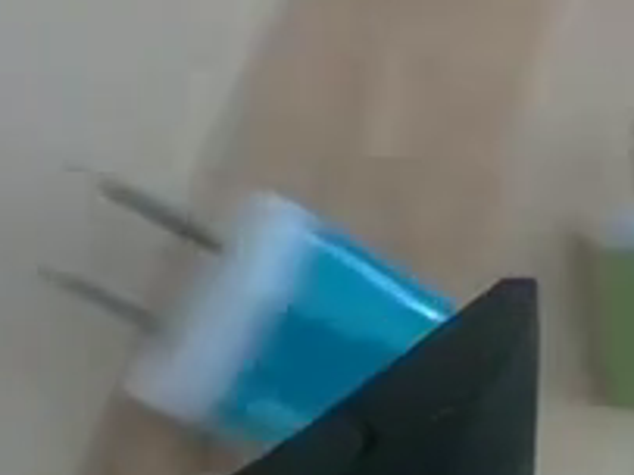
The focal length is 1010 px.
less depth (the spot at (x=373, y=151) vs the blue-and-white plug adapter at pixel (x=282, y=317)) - the blue-and-white plug adapter at pixel (x=282, y=317)
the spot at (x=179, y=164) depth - 157 millimetres
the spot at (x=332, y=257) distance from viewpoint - 134 millimetres
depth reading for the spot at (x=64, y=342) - 150 millimetres
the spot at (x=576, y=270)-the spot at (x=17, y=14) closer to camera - the spot at (x=17, y=14)
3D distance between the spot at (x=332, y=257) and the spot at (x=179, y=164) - 34 millimetres
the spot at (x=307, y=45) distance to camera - 166 millimetres
